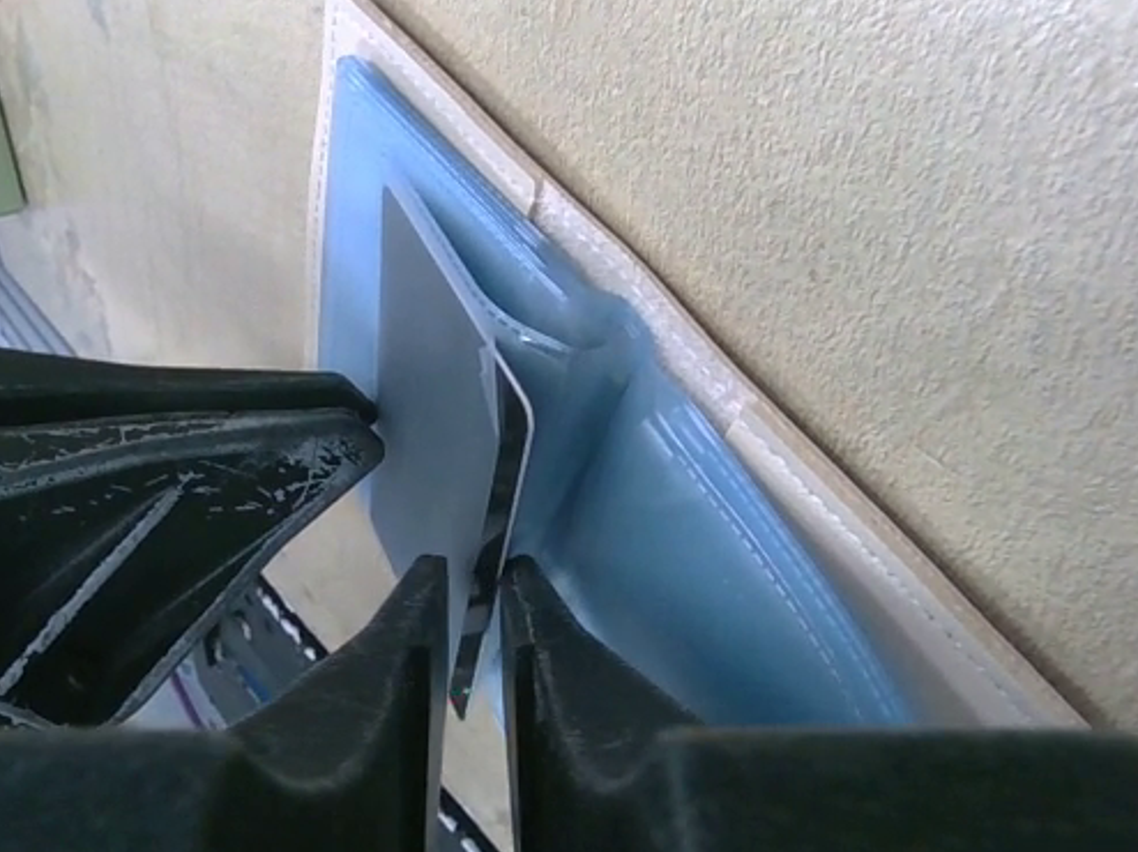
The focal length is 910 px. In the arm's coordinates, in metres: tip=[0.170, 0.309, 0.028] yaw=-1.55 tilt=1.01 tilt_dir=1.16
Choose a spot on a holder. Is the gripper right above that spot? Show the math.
Holder: at (717, 533)
Where the gripper would land: (555, 539)
Gap right in the picture: about 0.036 m
Gap up in the picture: about 0.023 m
Picture right, in the arm's axes = (cos(yaw), sin(yaw)) = (cos(-1.55), sin(-1.55)) = (0.021, -1.000)
Picture up, in the arm's axes = (-sin(yaw), cos(yaw)) = (1.000, 0.021)
Move = gap right * picture right + gap up * picture up = 0.036 * (0.021, -1.000) + 0.023 * (1.000, 0.021) = (0.024, -0.036) m
Target = tip + move = (0.170, 0.309) + (0.024, -0.036) = (0.194, 0.273) m
Distance to move = sqrt(0.024^2 + (-0.036)^2) = 0.043 m
Lined up (within 0.02 m)? 0.043 >= 0.02, so no
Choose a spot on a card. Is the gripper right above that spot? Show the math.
Card: at (431, 408)
Where the gripper would land: (555, 539)
Gap right in the picture: about -0.020 m
Gap up in the picture: about 0.020 m
Picture right, in the arm's axes = (cos(yaw), sin(yaw)) = (cos(-1.55), sin(-1.55)) = (0.021, -1.000)
Picture up, in the arm's axes = (-sin(yaw), cos(yaw)) = (1.000, 0.021)
Move = gap right * picture right + gap up * picture up = -0.020 * (0.021, -1.000) + 0.020 * (1.000, 0.021) = (0.020, 0.020) m
Target = tip + move = (0.170, 0.309) + (0.020, 0.020) = (0.190, 0.329) m
Distance to move = sqrt(0.020^2 + 0.020^2) = 0.028 m
Lined up (within 0.02 m)? 0.028 >= 0.02, so no
